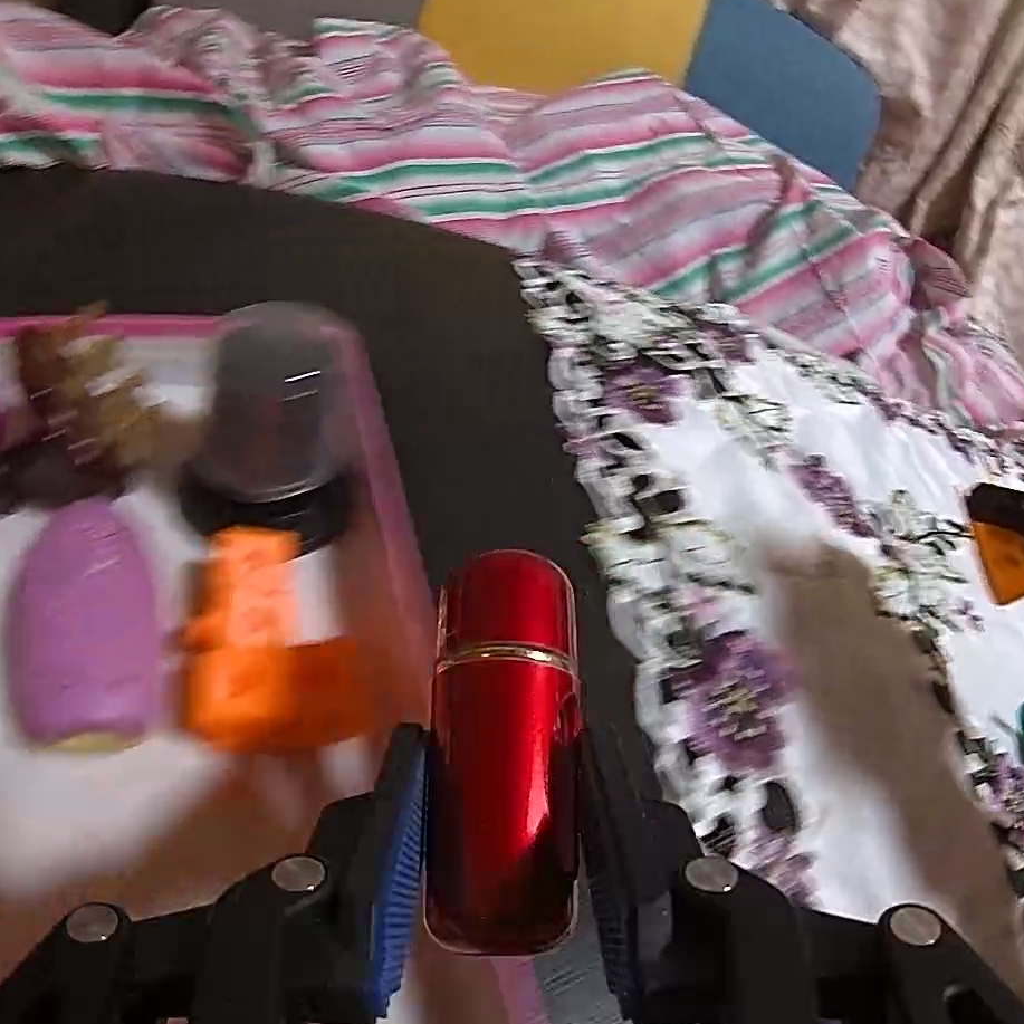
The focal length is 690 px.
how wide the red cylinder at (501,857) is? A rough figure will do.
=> 23 mm
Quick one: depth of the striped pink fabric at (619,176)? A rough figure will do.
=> 660 mm
